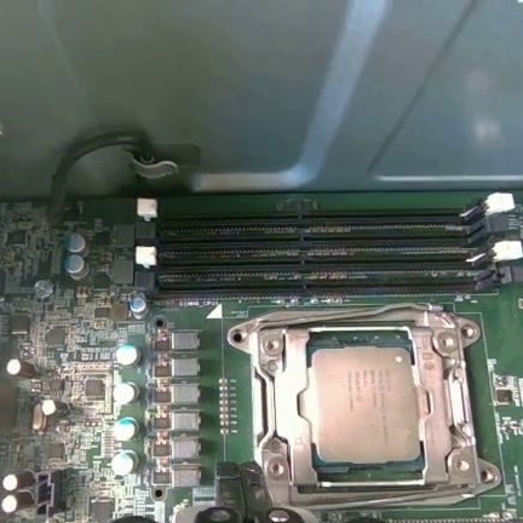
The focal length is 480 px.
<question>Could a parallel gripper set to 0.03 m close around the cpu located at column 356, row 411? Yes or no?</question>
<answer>No</answer>
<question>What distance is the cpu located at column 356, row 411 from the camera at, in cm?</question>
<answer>18.2 cm</answer>
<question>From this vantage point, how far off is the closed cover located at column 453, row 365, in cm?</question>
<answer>18.8 cm</answer>
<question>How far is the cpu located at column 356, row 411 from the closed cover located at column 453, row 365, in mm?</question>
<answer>44 mm</answer>
